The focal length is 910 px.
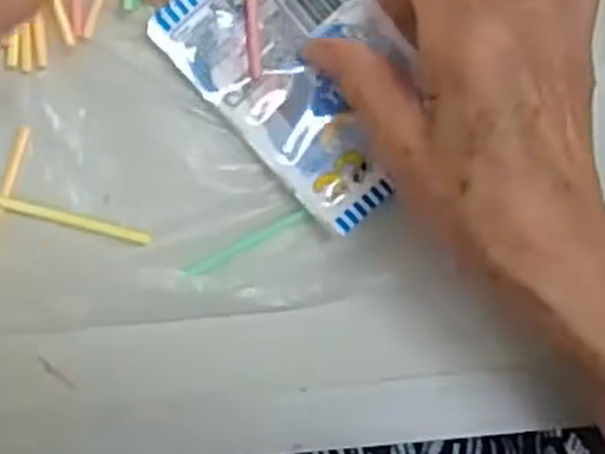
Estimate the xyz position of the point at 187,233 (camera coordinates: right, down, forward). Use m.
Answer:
(-0.043, 0.002, 0.342)

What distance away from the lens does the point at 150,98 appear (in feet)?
1.118

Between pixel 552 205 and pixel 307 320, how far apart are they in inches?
4.34

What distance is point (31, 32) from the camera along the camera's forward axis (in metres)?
0.333

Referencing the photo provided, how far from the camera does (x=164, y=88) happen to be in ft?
1.115

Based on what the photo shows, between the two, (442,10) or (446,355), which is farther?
(446,355)

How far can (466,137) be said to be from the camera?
28.7cm

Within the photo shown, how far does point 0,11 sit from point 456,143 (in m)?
0.141

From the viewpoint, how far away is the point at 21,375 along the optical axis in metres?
0.344

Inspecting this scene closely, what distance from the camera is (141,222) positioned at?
342 millimetres

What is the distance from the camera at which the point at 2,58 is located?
33.4 centimetres

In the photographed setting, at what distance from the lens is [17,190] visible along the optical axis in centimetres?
33.8

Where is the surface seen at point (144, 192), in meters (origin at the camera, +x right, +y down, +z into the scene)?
(-0.060, -0.013, 0.343)

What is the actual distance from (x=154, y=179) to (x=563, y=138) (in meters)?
0.146

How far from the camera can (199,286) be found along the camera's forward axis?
0.320 metres

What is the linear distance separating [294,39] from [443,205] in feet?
0.313

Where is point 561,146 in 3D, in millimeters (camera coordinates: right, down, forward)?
(80, -25, 291)

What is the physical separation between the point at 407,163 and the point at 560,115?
0.161 ft

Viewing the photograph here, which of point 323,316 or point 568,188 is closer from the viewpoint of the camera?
point 568,188

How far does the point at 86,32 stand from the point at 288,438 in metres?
0.170

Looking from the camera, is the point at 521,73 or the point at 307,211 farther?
the point at 307,211
